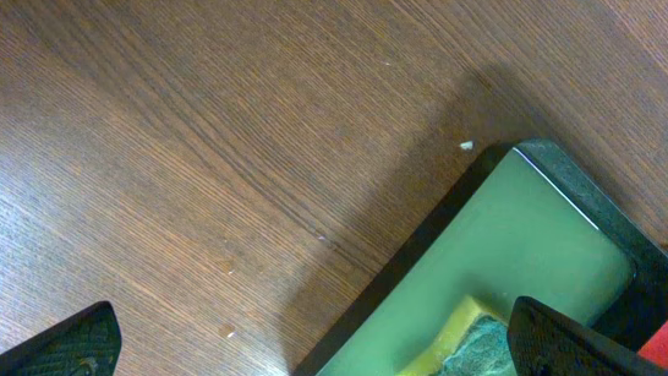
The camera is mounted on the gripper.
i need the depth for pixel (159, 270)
Pixel (159, 270) sits about 11.0 inches away.
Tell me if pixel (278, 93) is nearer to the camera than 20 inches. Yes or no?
yes
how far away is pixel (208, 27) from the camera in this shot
10.1 inches.
